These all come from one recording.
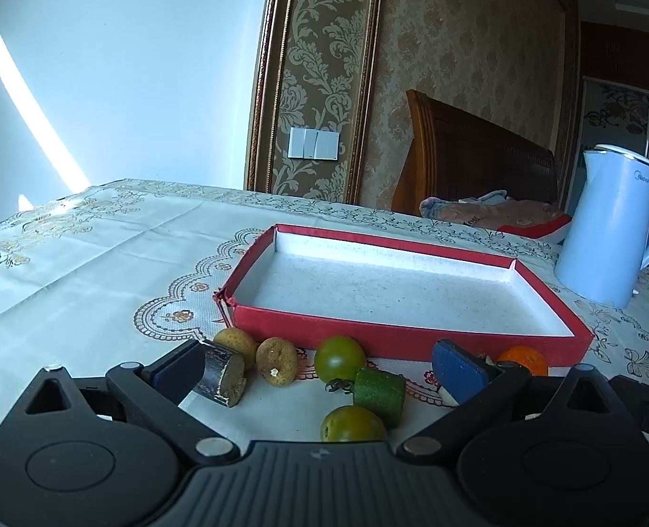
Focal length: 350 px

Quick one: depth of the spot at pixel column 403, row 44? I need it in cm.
Approximately 114.8 cm.
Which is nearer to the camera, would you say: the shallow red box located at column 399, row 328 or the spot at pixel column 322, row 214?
Pretty sure it's the shallow red box located at column 399, row 328.
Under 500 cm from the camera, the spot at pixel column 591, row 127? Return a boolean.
true
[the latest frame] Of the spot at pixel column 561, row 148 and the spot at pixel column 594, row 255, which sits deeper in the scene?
The spot at pixel column 561, row 148 is deeper.
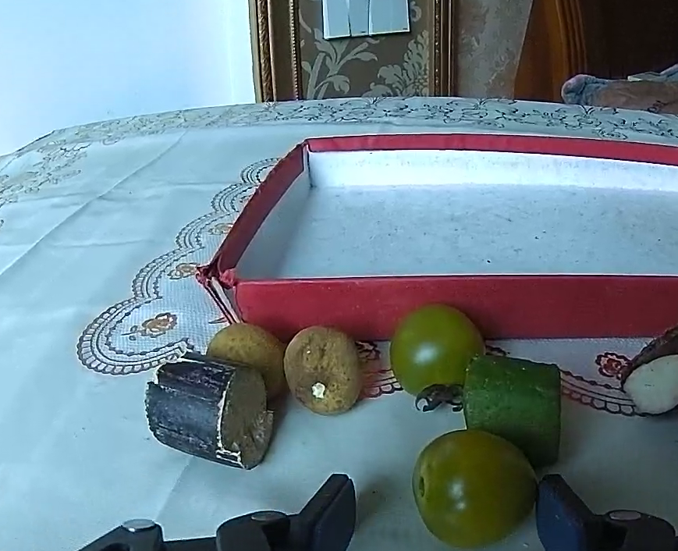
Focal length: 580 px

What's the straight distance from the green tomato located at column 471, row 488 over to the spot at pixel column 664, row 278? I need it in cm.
About 12.6 cm apart.
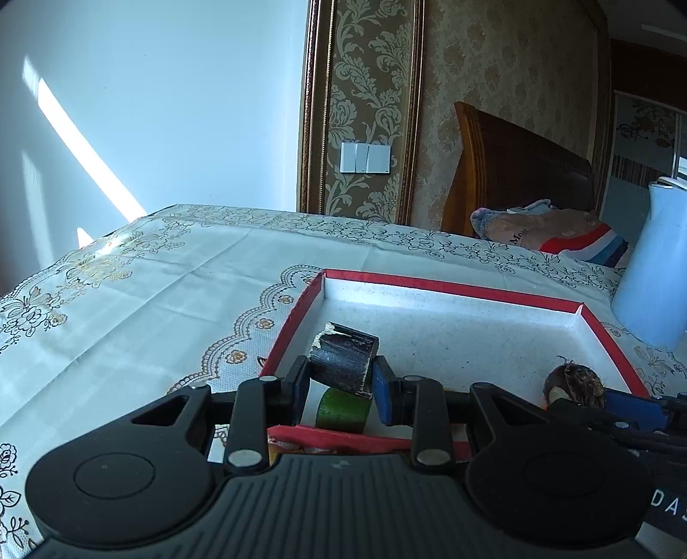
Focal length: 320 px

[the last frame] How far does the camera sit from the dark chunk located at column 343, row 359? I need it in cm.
About 14.4 cm from the camera.
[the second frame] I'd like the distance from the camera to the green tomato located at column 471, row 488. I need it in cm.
Roughly 14.0 cm.
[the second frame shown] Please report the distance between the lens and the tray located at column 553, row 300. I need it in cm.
About 21.6 cm from the camera.
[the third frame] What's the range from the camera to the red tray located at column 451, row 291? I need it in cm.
Roughly 32.6 cm from the viewpoint.
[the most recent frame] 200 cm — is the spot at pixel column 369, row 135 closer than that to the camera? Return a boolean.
true
